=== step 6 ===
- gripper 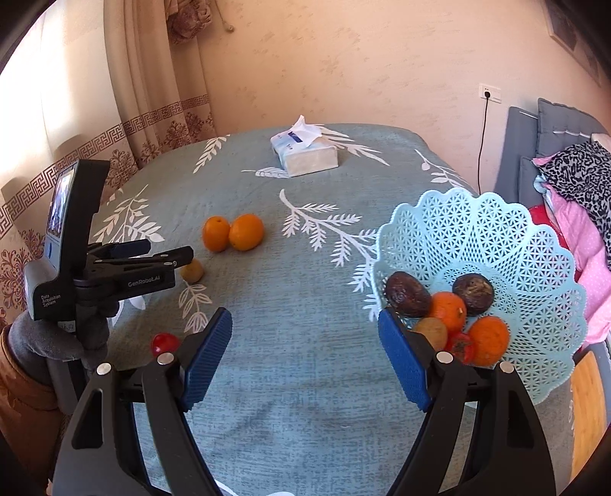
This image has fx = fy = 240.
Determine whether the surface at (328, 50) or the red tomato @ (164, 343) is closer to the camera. From the camera's viewpoint, the closer of the surface at (328, 50) and the red tomato @ (164, 343) is the red tomato @ (164, 343).
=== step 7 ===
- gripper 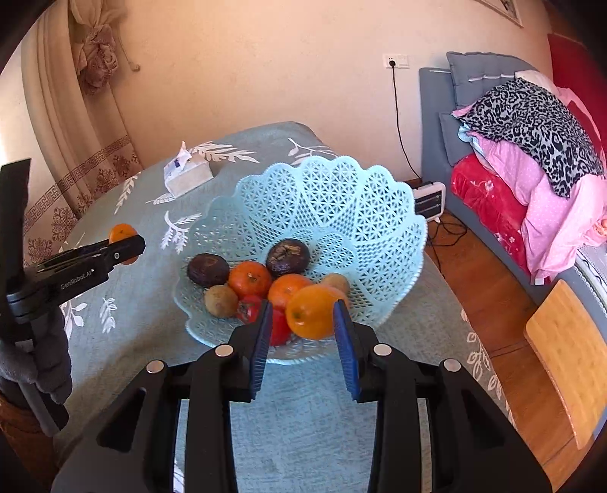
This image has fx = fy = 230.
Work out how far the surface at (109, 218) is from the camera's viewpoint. The distance from the camera to the surface at (109, 218) is 17.5 inches.
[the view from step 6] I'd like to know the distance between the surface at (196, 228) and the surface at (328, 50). From the surface at (196, 228) to the surface at (328, 50) it is 41.4 inches.
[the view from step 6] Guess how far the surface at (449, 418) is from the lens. The distance between the lens and the surface at (449, 418) is 1.7 inches.
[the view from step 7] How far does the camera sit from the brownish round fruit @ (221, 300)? The distance from the camera to the brownish round fruit @ (221, 300) is 6.6 inches.
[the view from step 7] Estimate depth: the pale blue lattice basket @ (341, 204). From where the picture was taken, the pale blue lattice basket @ (341, 204) is about 9.6 inches away.
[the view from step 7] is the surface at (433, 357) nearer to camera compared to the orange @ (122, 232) Yes.
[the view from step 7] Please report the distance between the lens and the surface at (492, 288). The surface at (492, 288) lies at roughly 33.9 inches from the camera.
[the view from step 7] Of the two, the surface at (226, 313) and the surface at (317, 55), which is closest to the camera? From the camera's viewpoint, the closer of the surface at (226, 313) and the surface at (317, 55) is the surface at (226, 313).
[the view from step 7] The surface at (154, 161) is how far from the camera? The surface at (154, 161) has a depth from the camera of 41.4 inches.
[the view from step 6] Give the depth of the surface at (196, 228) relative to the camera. The surface at (196, 228) appears at a camera distance of 12.2 inches.
